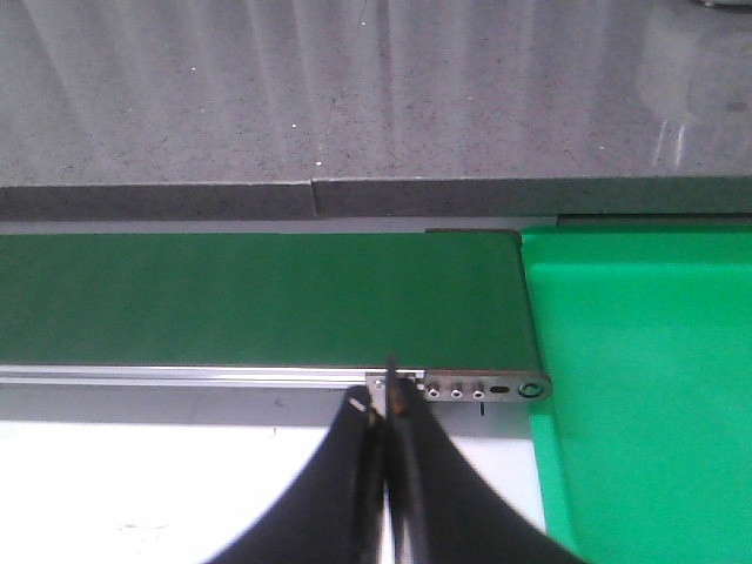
the green tray near (645, 376) side relative to gripper (left/right): right
forward reach from the jaw tips to the green tray near (645, 376): 0.292 metres
